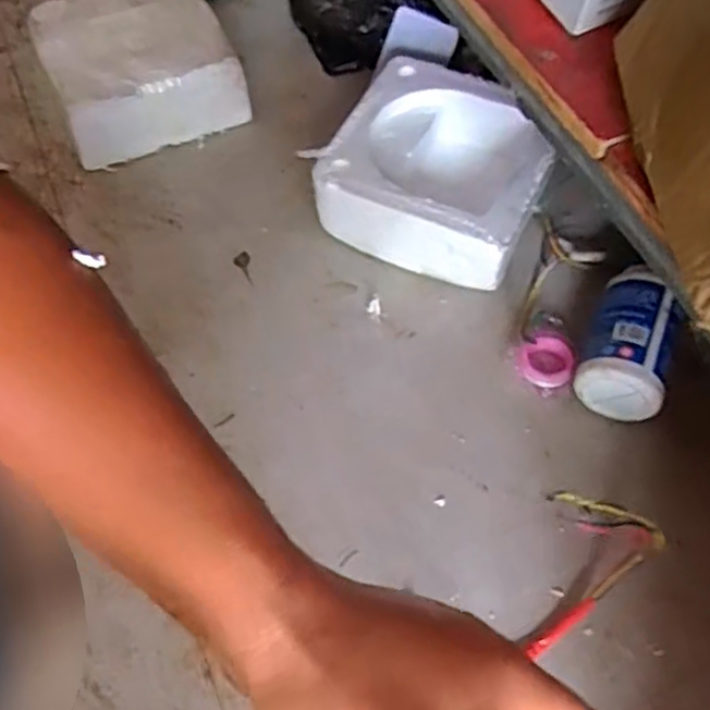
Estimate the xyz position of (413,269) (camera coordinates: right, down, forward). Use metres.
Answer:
(0.055, -0.081, 0.715)

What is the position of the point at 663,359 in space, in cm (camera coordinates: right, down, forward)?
(25.3, 0.4, 61.6)

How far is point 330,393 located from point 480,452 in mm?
138

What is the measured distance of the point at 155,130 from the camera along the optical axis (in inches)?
30.49

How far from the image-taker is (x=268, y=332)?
0.691 metres

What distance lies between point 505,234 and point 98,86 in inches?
16.39

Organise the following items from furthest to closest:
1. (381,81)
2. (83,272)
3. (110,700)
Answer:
(381,81) → (110,700) → (83,272)

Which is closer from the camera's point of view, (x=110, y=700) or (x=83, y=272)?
(x=83, y=272)

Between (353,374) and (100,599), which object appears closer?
(100,599)

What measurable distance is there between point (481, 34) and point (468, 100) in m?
0.301

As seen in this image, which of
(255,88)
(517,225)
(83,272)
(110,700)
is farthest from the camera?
(255,88)

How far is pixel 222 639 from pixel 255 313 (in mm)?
510

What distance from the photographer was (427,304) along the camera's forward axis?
707mm

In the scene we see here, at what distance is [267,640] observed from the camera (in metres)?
0.203

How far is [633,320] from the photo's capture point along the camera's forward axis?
626 mm

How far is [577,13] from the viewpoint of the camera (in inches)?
17.19

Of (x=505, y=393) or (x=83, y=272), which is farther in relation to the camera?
(x=505, y=393)

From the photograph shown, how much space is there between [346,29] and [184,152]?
0.249m

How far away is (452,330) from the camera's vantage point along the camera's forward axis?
698 mm

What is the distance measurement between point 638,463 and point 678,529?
0.199ft

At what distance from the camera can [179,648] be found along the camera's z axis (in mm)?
550

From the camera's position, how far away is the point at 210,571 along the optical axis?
21.0 cm

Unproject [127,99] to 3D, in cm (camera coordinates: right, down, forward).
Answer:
(-22.1, -24.9, 73.3)
